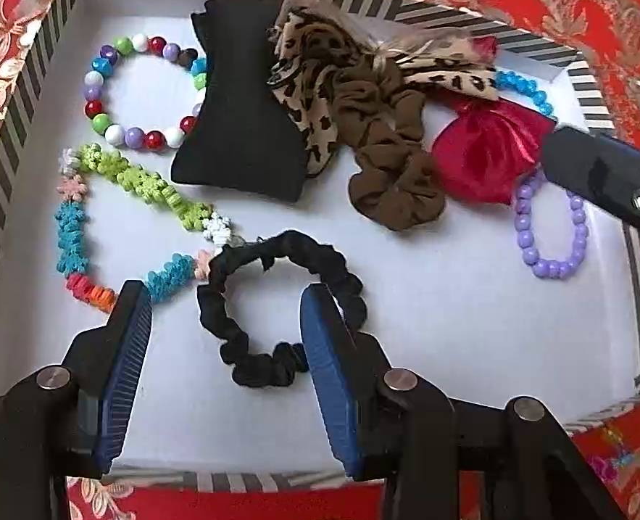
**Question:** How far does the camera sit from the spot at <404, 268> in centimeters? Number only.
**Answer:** 20.6

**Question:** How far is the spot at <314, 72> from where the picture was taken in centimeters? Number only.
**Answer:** 19.7

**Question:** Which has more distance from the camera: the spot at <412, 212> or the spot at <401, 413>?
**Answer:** spot at <412, 212>

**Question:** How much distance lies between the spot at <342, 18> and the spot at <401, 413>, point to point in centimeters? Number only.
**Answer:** 17.2

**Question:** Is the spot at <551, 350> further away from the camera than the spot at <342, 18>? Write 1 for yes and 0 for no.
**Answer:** 1

